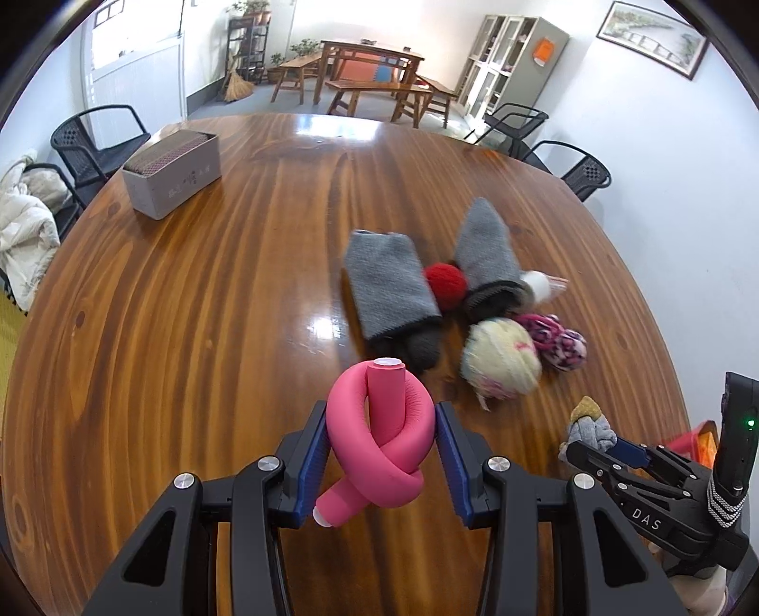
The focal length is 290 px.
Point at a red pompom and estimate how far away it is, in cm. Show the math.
Position in the image: (446, 281)
Edges: (438, 263), (458, 306)
Apparent size = √((458 - 438)² + (306 - 263)²) = 47 px
Actual size ≈ 3.8 cm
Distance = focal length · actual size / apparent size = 290 · 3.8 / 47 = 23.4 cm
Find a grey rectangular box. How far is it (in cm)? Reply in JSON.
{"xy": [159, 193], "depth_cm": 20.0}
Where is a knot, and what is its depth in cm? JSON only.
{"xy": [588, 426], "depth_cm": 17.6}
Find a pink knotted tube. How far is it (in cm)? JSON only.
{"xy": [380, 460], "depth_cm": 8.8}
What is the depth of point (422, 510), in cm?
16.3
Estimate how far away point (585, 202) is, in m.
1.70
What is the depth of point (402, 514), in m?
0.16
